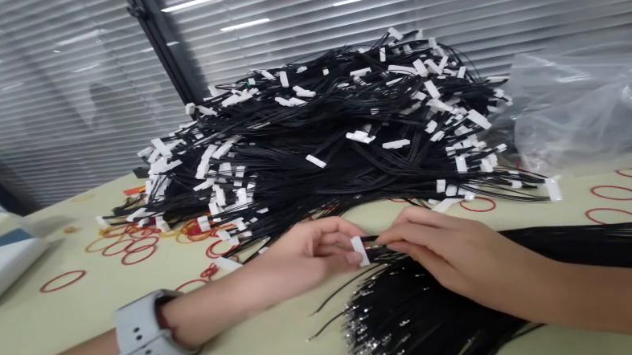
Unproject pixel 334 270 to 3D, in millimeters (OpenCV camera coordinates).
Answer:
(14, 94, 194)

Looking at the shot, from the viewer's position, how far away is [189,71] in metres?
0.596

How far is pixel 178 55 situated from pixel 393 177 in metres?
0.607

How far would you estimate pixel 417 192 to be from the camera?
31.4 centimetres

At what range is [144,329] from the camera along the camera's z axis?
151mm

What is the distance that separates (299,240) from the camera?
20.0 centimetres

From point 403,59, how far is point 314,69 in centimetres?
17.1

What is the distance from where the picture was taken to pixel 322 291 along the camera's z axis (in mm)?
212

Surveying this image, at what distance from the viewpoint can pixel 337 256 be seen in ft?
0.690

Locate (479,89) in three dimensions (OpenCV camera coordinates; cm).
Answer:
(21.7, -15.5, 32.5)

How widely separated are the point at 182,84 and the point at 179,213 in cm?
43.1

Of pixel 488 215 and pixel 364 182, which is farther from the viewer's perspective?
pixel 364 182

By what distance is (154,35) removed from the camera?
0.542 m

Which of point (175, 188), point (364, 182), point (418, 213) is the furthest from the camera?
point (175, 188)

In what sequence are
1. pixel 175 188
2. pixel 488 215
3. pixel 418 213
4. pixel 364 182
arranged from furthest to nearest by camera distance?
pixel 175 188, pixel 364 182, pixel 488 215, pixel 418 213

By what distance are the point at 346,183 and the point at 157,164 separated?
313 millimetres

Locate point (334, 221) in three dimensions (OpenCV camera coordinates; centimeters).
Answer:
(1.7, 5.3, 22.8)

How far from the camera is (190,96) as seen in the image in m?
0.613

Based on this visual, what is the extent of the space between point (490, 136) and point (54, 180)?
1420 mm

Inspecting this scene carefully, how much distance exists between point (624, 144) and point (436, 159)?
0.789 feet

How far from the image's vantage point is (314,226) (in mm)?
214

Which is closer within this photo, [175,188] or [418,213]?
[418,213]
